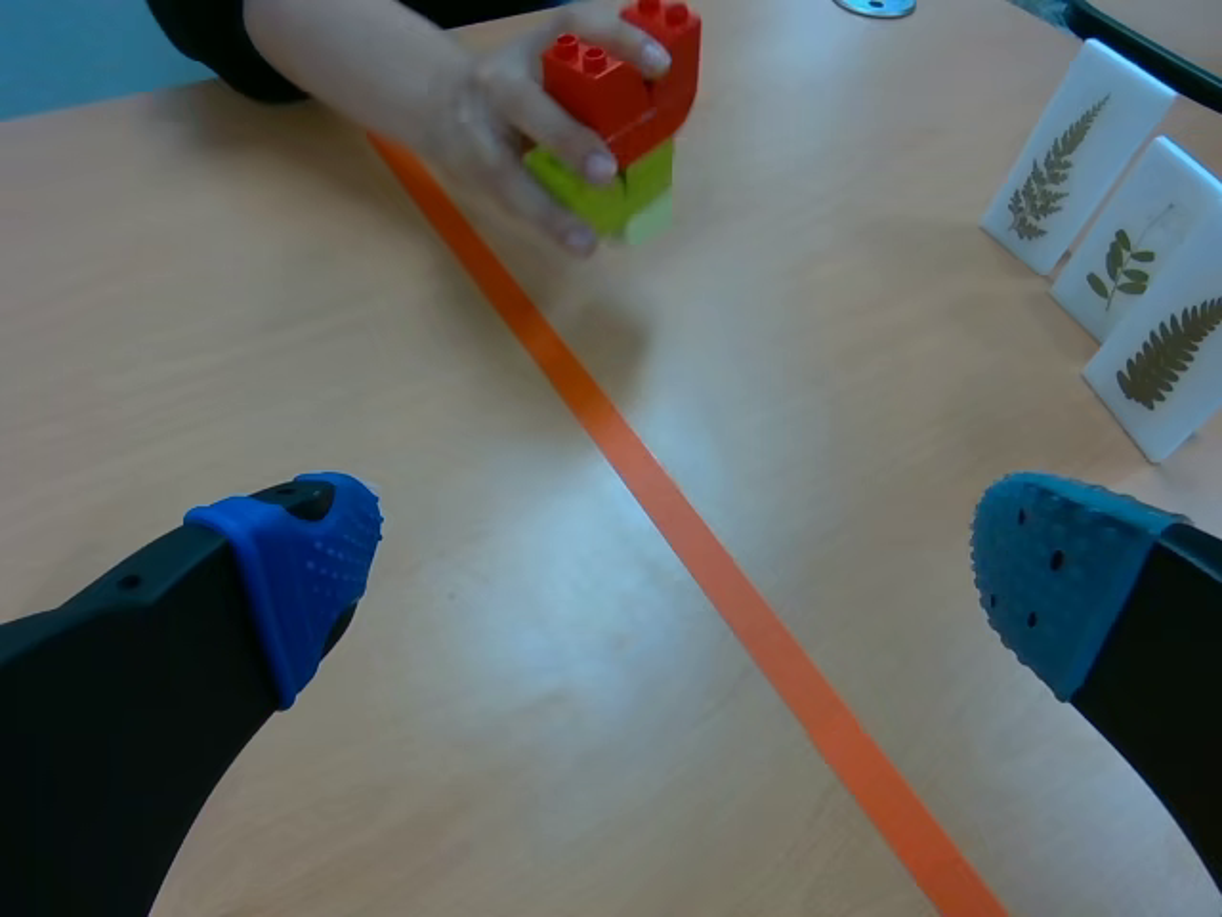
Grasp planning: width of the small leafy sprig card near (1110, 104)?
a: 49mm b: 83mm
a
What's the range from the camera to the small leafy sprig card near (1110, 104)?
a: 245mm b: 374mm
b
